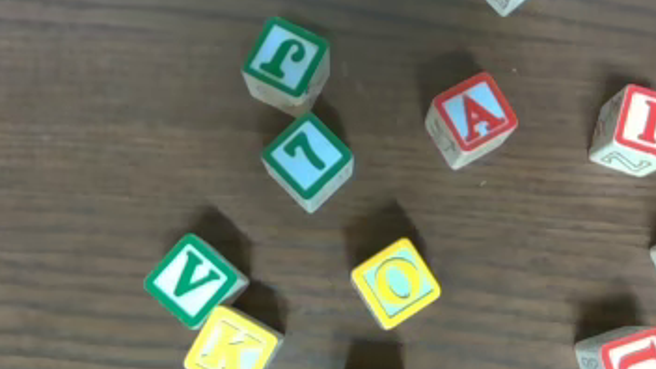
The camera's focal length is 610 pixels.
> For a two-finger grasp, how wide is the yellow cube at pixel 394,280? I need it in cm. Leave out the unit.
3.0
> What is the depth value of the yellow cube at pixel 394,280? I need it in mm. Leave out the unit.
259
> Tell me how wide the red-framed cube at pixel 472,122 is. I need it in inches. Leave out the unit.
1.4
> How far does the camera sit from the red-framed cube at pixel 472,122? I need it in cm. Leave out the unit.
26.8
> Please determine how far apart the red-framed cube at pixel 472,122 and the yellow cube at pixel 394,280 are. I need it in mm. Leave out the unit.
79
